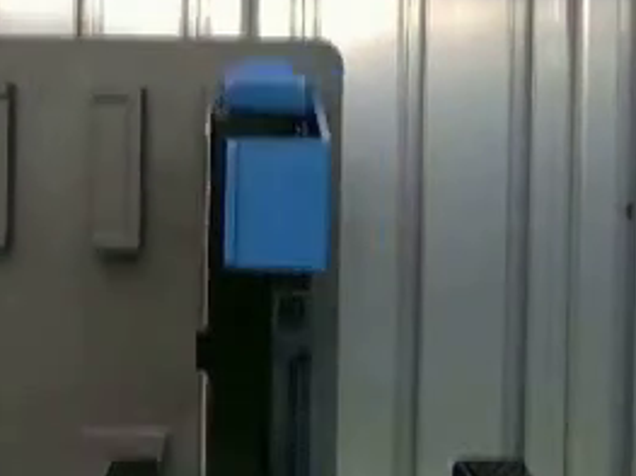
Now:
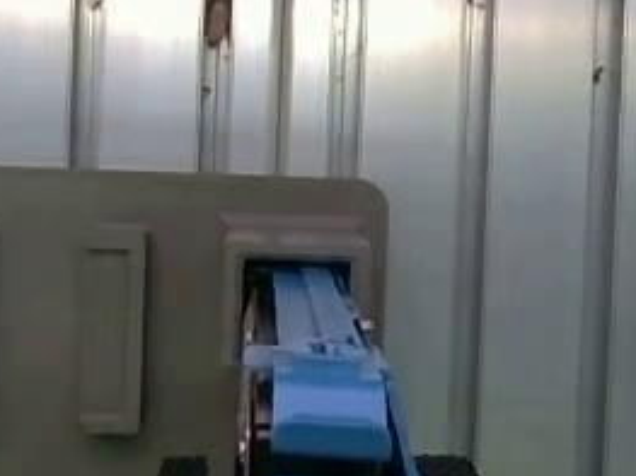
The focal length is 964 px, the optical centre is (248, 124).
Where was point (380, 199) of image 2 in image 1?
[336, 54]
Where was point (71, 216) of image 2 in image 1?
[79, 75]
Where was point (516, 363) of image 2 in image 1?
[452, 194]
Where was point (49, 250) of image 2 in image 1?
[62, 103]
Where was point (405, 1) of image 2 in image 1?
out of view
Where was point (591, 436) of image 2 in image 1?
[517, 255]
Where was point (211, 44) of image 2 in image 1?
out of view
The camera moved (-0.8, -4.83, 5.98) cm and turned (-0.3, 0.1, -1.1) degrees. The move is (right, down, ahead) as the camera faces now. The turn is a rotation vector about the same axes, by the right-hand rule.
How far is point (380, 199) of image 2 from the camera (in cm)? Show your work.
In image 1: (336, 54)
Lens distortion: small
With the camera's turn undone = (336, 54) rotated by (0.3, -0.1, 1.1) degrees = (336, 51)
Disparity in y = 51 − 199 = -148 px
Pixels from centre = 51 − 124 = -73 px
Depth = (focal length × move down − pixels from centre × move ahead) / disparity = (964 × (-4.83) − (-73) × 5.98) / (-148) = (-4656.12 − (-436.54)) / (-148) = -4219.58 / (-148) = 28.5 cm
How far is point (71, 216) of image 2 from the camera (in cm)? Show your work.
In image 1: (79, 75)
Lens distortion: small
With the camera's turn undone = (79, 75) rotated by (0.3, -0.1, 1.1) degrees = (78, 67)
Disparity in y = 67 − 216 = -149 px
Pixels from centre = 67 − 124 = -57 px
Depth = (focal length × move down − pixels from centre × move ahead) / disparity = (964 × (-4.83) − (-57) × 5.98) / (-149) = (-4656.12 − (-340.86)) / (-149) = -4315.26 / (-149) = 29.0 cm
